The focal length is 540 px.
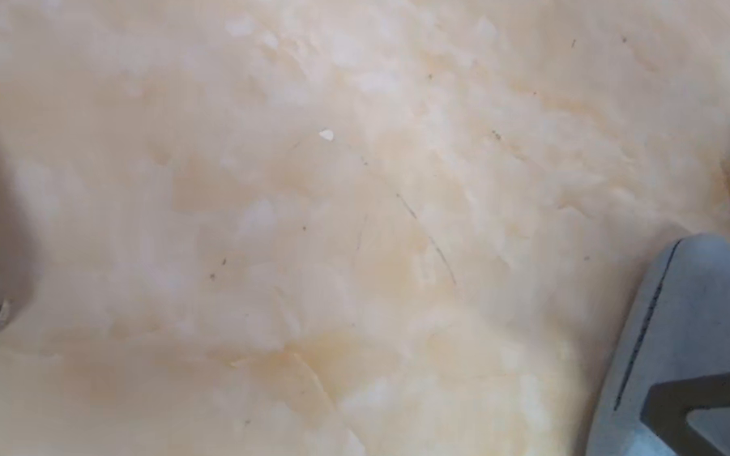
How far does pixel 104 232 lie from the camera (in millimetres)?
187

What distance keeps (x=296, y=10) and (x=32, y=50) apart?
0.383 ft

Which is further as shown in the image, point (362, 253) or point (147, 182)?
point (362, 253)

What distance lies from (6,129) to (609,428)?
269 mm

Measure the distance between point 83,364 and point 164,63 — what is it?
0.384 feet

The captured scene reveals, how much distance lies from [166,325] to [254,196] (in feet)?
0.20

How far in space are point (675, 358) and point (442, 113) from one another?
0.497ft

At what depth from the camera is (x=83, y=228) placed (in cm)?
18.3

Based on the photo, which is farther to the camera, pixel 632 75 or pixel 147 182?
pixel 632 75

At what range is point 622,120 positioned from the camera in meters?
0.36

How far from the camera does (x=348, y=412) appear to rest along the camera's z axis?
0.21 meters

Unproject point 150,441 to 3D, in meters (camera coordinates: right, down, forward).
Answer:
(-0.074, 0.068, 0.172)

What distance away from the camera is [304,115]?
24.7 centimetres

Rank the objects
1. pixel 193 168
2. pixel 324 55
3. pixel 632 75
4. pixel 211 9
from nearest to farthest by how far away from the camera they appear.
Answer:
pixel 193 168 → pixel 211 9 → pixel 324 55 → pixel 632 75

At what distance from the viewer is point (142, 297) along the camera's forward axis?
18.6 cm

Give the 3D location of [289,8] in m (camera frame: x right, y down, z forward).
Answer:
(-0.037, -0.092, 0.261)

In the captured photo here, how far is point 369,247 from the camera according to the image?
24.2 cm

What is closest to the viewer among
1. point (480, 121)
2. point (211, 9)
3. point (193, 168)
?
point (193, 168)

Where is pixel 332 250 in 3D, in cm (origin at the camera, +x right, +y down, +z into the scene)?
(-1.5, 1.0, 23.3)

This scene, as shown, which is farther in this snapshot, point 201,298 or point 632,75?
point 632,75

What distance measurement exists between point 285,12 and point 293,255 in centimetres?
10.8

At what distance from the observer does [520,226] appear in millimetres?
292

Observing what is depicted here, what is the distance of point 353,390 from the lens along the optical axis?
0.22 meters
